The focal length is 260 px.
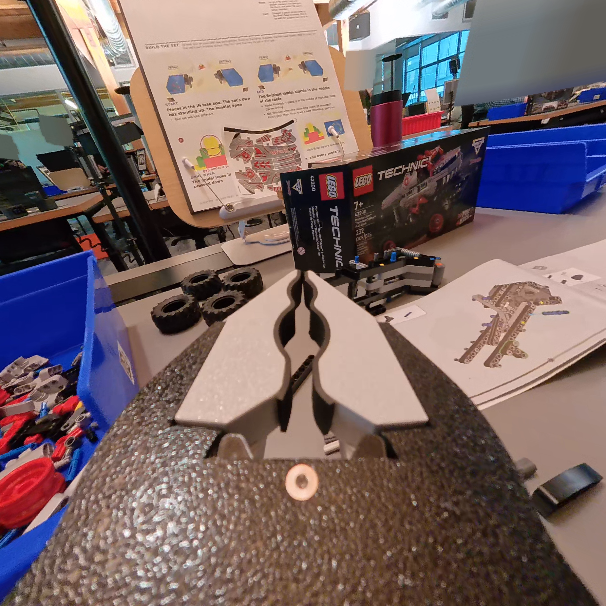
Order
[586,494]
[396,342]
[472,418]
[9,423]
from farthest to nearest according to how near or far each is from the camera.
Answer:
[9,423], [586,494], [396,342], [472,418]

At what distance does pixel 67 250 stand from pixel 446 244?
7.281 feet

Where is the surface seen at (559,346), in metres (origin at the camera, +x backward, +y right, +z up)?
(-0.193, 0.189, -0.031)

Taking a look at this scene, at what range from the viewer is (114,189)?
9.069 feet

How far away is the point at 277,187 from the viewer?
39.9 centimetres

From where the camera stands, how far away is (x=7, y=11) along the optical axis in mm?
3846

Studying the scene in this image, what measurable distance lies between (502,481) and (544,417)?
0.536 ft

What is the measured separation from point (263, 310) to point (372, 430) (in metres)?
0.058

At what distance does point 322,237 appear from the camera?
1.171 ft

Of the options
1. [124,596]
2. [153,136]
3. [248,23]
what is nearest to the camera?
[124,596]

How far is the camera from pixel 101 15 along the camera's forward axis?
3.504 m

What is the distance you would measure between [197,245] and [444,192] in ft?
6.664

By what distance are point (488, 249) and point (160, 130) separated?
0.482 m

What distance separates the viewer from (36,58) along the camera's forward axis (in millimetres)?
4351

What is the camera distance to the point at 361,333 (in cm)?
9.2

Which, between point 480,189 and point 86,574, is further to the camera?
point 480,189

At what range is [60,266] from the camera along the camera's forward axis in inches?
11.35

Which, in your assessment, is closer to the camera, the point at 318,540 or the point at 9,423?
the point at 318,540

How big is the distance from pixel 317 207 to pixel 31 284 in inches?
12.96

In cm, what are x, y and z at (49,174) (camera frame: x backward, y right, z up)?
(-308.3, -296.0, 150.6)

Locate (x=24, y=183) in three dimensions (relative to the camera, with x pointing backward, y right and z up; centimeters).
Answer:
(-140.1, -148.0, 63.7)

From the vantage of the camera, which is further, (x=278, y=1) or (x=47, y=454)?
(x=278, y=1)

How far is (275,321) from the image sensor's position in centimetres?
9.8
